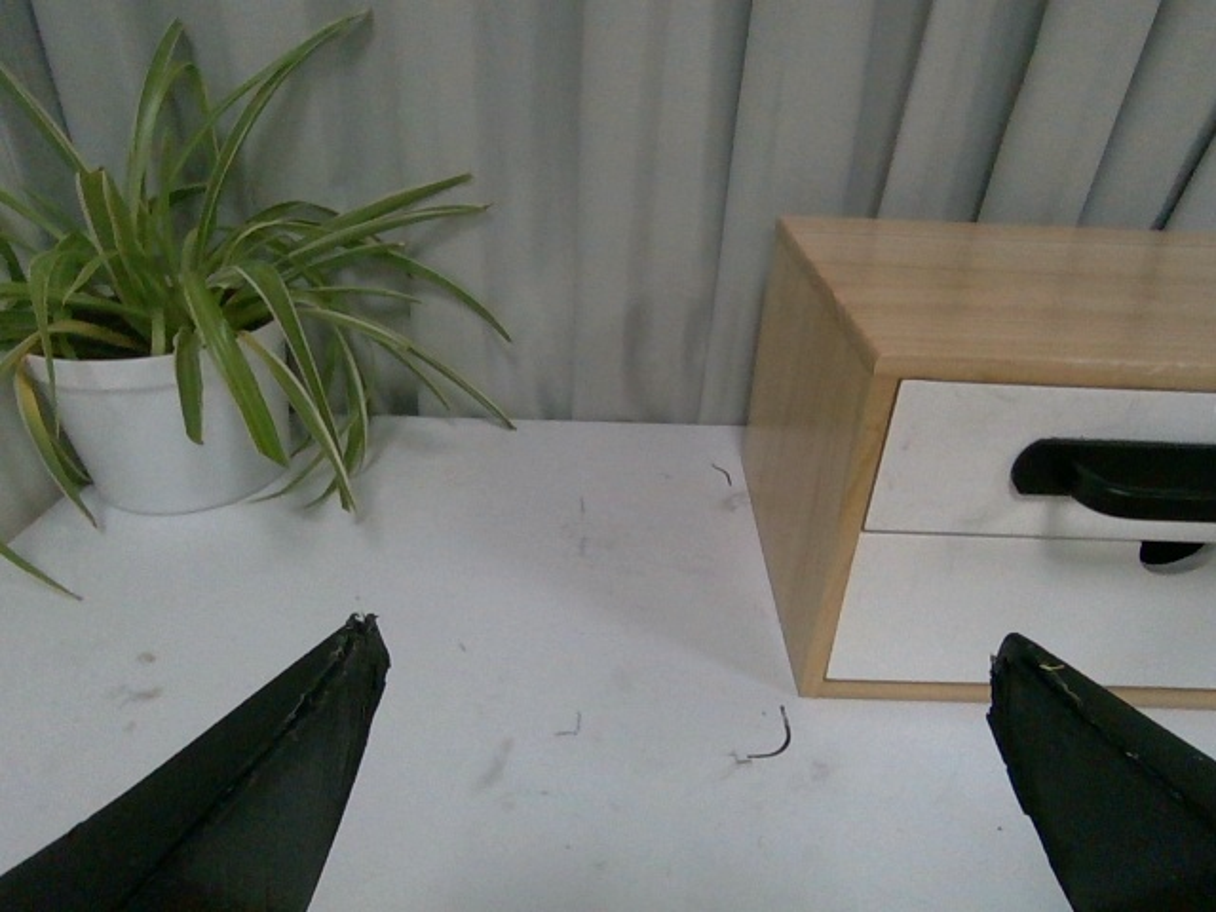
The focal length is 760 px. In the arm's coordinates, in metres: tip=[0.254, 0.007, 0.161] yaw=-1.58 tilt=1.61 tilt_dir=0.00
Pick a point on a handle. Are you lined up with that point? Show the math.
Handle: at (1129, 479)
Going straight down, the gripper lands: below the image
Gap right in the image ≈ 0.224 m
Gap up in the image ≈ 0.210 m
Image right, in the arm's axes = (cos(yaw), sin(yaw)) = (cos(-1.58), sin(-1.58)) = (-0.009, -1.000)
Image up, in the arm's axes = (-sin(yaw), cos(yaw)) = (1.000, -0.009)
Move = gap right * image right + gap up * image up = 0.224 * (-0.009, -1.000) + 0.210 * (1.000, -0.009) = (0.208, -0.226) m
Goal = tip + move = (0.254, 0.007) + (0.208, -0.226) = (0.462, -0.219) m
Distance to move = sqrt(0.208^2 + (-0.226)^2) = 0.307 m
Lined up (within 0.02 m)? 0.307 >= 0.02, so no
